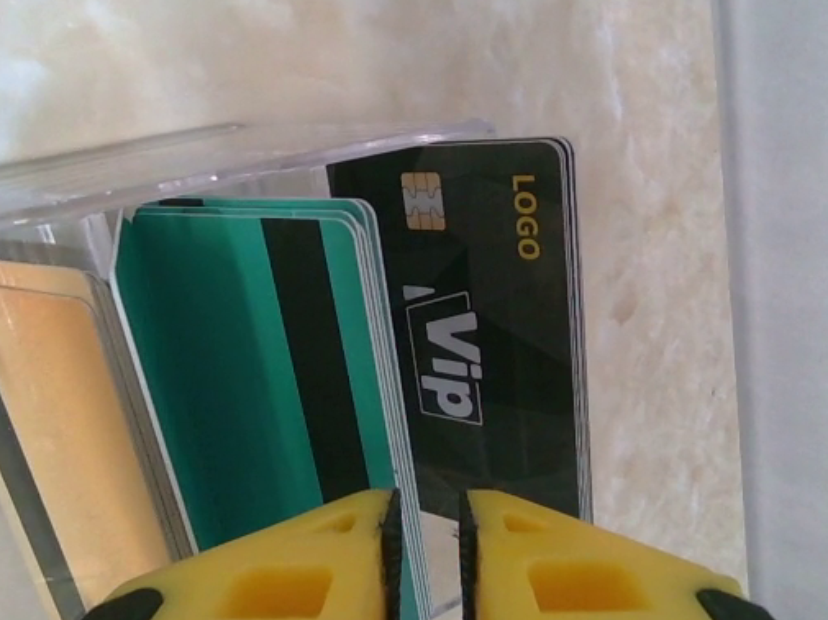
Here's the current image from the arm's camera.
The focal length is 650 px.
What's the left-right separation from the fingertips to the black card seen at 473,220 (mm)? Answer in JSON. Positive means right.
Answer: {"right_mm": 8}
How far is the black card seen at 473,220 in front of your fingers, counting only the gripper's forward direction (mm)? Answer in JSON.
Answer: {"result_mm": 41}
